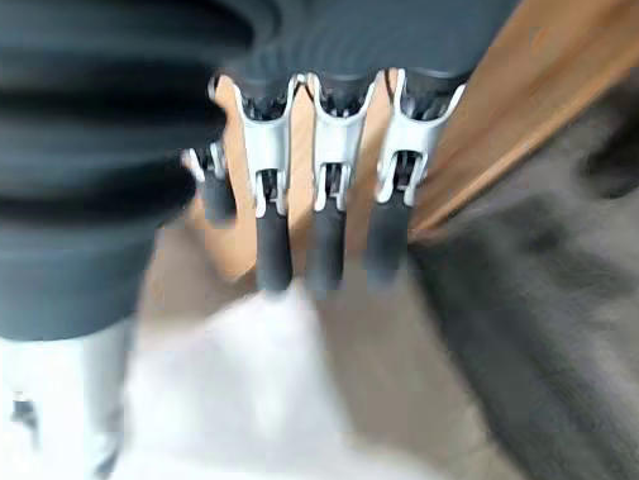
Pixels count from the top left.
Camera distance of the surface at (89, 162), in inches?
In this image, the depth of the surface at (89, 162) is roughly 2.3in.

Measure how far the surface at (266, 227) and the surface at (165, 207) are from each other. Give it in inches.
A straight line from the surface at (266, 227) to the surface at (165, 207) would be 1.8in long.

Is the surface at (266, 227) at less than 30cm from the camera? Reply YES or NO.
YES

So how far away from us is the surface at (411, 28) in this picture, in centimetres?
From the viewpoint of this photo, the surface at (411, 28) is 7.0cm away.

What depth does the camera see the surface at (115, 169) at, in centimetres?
The distance from the camera to the surface at (115, 169) is 6.7cm.

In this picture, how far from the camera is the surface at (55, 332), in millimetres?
The surface at (55, 332) is at a depth of 88mm.

